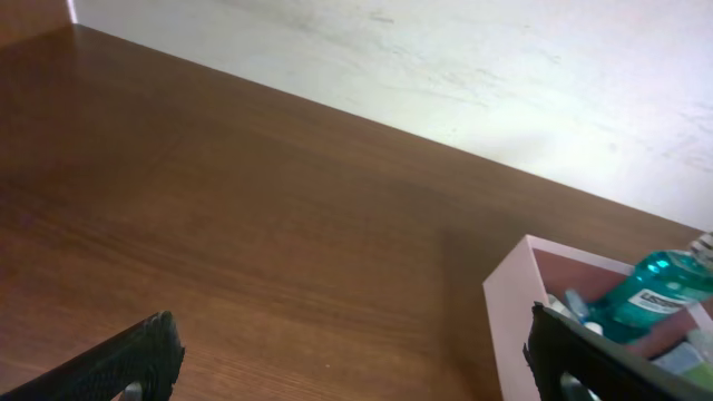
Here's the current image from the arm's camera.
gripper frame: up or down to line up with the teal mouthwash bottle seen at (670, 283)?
down

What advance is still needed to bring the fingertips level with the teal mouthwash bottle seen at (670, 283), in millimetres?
211

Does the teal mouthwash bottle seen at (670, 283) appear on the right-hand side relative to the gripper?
yes

